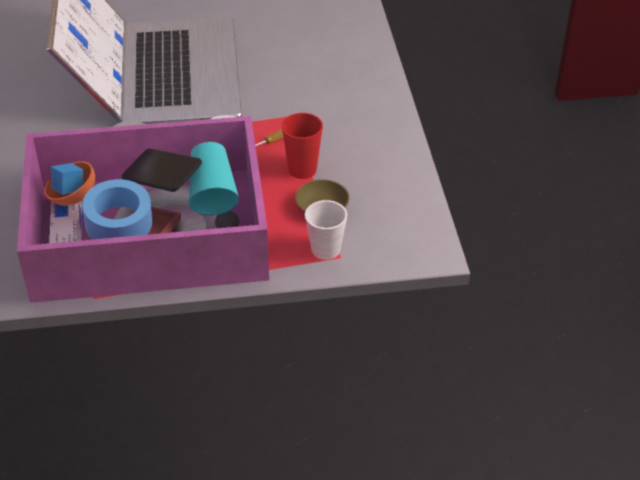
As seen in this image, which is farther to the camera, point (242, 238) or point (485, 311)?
point (485, 311)

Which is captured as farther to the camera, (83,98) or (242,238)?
(83,98)

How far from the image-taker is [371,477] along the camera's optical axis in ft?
9.109

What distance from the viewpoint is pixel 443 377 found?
2.999 metres

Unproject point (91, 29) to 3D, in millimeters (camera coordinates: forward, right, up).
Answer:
(2308, -458, 422)

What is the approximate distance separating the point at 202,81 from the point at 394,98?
39.1cm

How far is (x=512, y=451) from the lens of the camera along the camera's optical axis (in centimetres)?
283.2

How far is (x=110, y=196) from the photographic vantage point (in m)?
1.958

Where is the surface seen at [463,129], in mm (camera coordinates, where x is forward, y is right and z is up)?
(3739, 466, 359)

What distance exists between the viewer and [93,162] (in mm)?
2093

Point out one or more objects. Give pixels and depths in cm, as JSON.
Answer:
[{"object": "phone", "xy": [162, 169], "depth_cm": 197.0}]

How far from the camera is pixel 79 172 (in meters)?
2.002

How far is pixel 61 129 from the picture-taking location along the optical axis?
7.360 feet

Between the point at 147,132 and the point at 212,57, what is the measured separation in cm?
39.4

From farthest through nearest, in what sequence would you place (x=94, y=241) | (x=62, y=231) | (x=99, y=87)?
1. (x=99, y=87)
2. (x=62, y=231)
3. (x=94, y=241)

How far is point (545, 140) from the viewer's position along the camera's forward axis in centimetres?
370.0

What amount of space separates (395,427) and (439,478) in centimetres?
18.1

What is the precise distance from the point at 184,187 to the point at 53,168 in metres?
0.238
